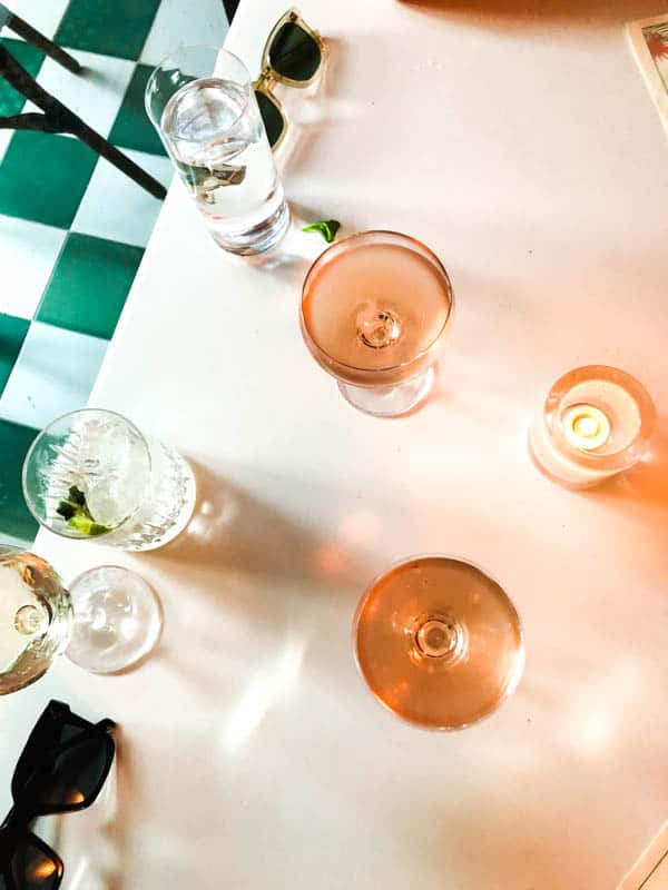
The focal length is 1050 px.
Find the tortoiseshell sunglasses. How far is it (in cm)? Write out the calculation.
Location: (286, 68)
Edge pixels: (269, 144), (301, 16)
Apparent size = √((301 - 269)² + (144 - 16)²) = 132 px
Physical size ≈ 9.7 cm
Depth = focal length · physical size / apparent size = 1050 · 9.7 / 132 = 77.2 cm
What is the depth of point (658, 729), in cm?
65.8
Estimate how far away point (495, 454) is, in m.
0.705
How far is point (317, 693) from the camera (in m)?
0.687
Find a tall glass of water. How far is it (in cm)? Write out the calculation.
Location: (218, 147)
Edge pixels: (178, 49), (261, 251)
Apparent size = √((261 - 178)² + (251 - 49)²) = 218 px
Physical size ≈ 15.2 cm
Depth = focal length · physical size / apparent size = 1050 · 15.2 / 218 = 73.2 cm
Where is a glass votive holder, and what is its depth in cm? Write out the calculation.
Location: (591, 426)
Edge pixels: (541, 471), (640, 383)
Apparent size = √((640 - 541)² + (471 - 383)²) = 132 px
Physical size ≈ 8.7 cm
Depth = focal length · physical size / apparent size = 1050 · 8.7 / 132 = 69.2 cm
